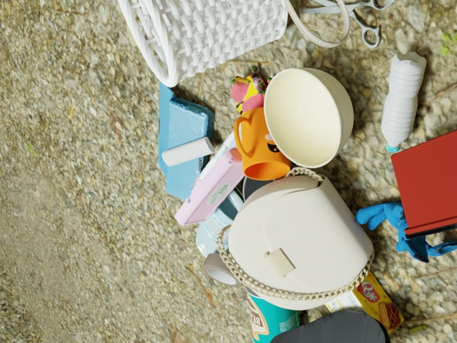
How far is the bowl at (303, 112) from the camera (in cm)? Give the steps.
Edge pixels: (308, 68), (308, 168)
True size ≈ 15.1 cm
Size in the image = 168 - 68 = 100 px
Focal length ≈ 580 px
Distance = focal length * true size / size in the image = 580 * 15.1 / 100 = 87.6 cm
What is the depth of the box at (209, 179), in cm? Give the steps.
Edge pixels: (236, 144), (177, 222)
True size ≈ 17.7 cm
Size in the image = sqrt((236 - 177)^2 + (222 - 144)^2) = 98 px
Distance = focal length * true size / size in the image = 580 * 17.7 / 98 = 104.8 cm
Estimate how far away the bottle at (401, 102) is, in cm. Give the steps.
Edge pixels: (410, 51), (393, 152)
True size ≈ 13.8 cm
Size in the image = sqrt((410 - 393)^2 + (152 - 51)^2) = 102 px
Distance = focal length * true size / size in the image = 580 * 13.8 / 102 = 78.5 cm
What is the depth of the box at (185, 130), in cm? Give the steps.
Edge pixels: (186, 100), (182, 200)
True size ≈ 20.6 cm
Size in the image = sqrt((186 - 182)^2 + (200 - 100)^2) = 100 px
Distance = focal length * true size / size in the image = 580 * 20.6 / 100 = 119.5 cm
